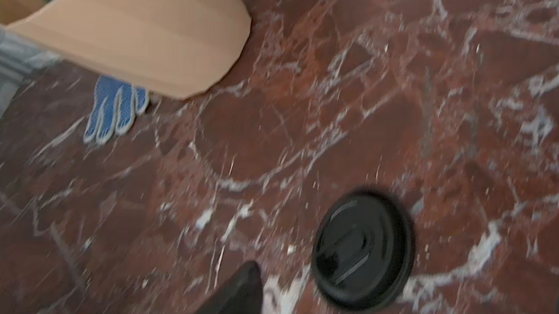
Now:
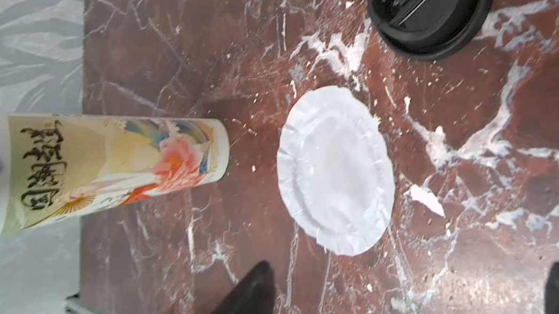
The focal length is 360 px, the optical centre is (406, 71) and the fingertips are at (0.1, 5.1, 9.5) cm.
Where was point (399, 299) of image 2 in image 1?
out of view
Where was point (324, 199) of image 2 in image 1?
out of view
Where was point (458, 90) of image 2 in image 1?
out of view
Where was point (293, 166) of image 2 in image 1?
out of view
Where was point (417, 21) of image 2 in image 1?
[352, 282]
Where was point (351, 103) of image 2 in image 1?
out of view
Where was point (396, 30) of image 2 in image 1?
[333, 287]
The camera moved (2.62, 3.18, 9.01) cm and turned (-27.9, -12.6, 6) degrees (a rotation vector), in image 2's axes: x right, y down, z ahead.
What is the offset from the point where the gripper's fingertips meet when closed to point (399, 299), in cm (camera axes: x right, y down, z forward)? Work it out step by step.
Match in image 1: out of view, so can't triangulate
Depth by eye ≈ 23.8 cm
Right of the camera ≈ -0.5 cm
Down from the camera ≈ 14.1 cm
From the fingertips = (right, down, depth) - fingertips = (-0.5, 14.1, 23.8) - (0.1, 5.1, 9.5) = (-0.6, 9.0, 14.3) cm
Between the fingers? no
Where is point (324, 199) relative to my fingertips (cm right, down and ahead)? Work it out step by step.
Match in image 1: out of view, so can't triangulate
Depth by eye ≈ 27.6 cm
Right of the camera ≈ -6.3 cm
Down from the camera ≈ 9.2 cm
From the fingertips = (right, down, depth) - fingertips = (-6.3, 9.2, 27.6) - (0.1, 5.1, 9.5) = (-6.4, 4.1, 18.1) cm
Between the fingers? no
